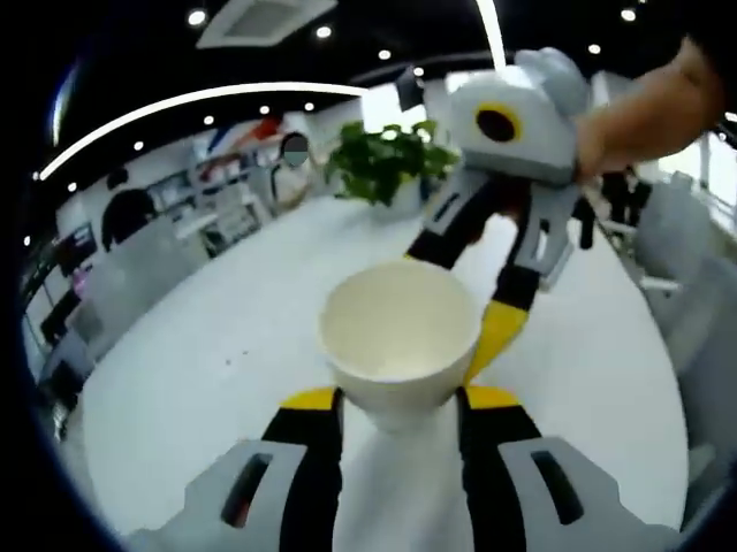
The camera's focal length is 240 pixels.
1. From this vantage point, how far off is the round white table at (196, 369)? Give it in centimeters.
Seen from the camera, the round white table at (196, 369) lies at a depth of 28.2 centimetres.
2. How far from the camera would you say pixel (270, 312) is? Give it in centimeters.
The range from the camera to pixel (270, 312) is 39.3 centimetres.
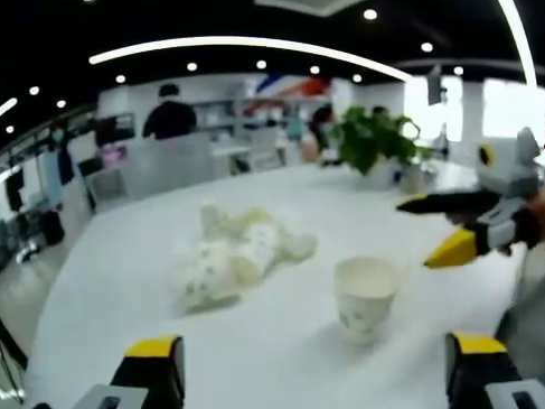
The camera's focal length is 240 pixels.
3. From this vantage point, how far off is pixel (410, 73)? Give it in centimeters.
Seen from the camera, pixel (410, 73) lies at a depth of 463.5 centimetres.
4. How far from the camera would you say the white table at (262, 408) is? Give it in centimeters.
The range from the camera to the white table at (262, 408) is 15.9 centimetres.
